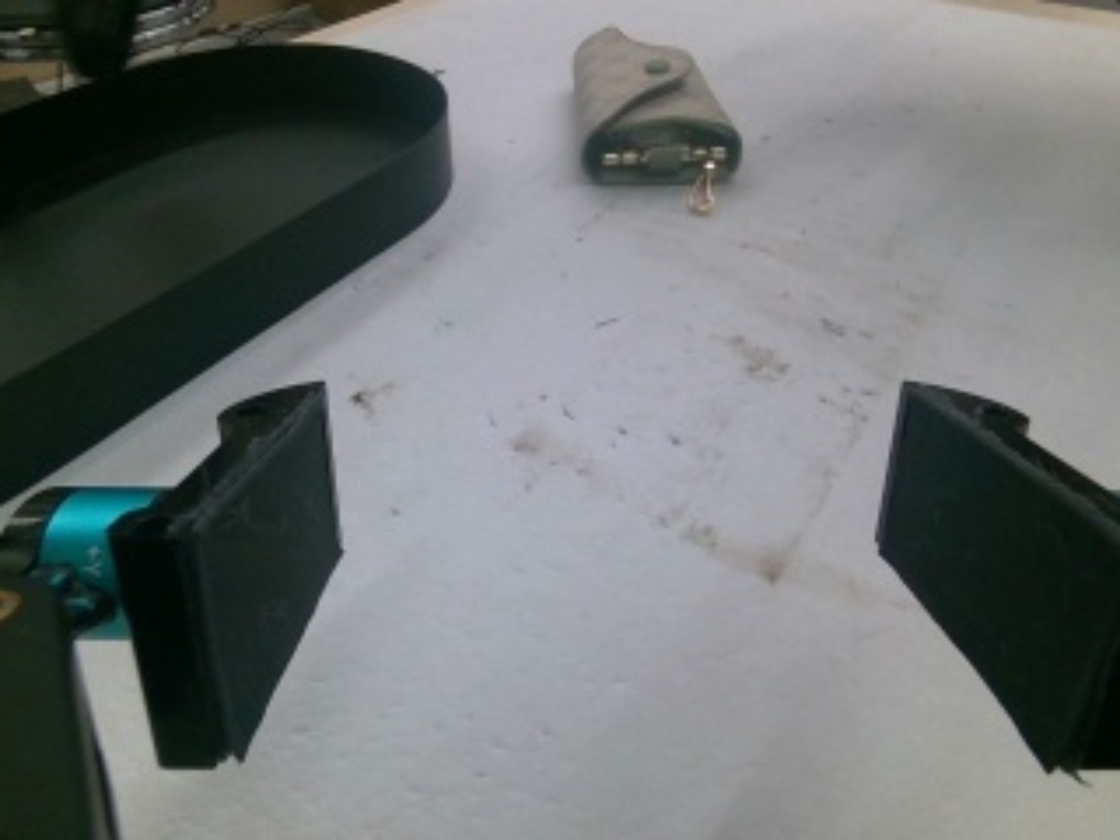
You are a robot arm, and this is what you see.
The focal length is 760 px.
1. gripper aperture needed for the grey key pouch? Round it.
0.06 m
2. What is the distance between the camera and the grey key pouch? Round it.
Roughly 0.29 m from the viewpoint.
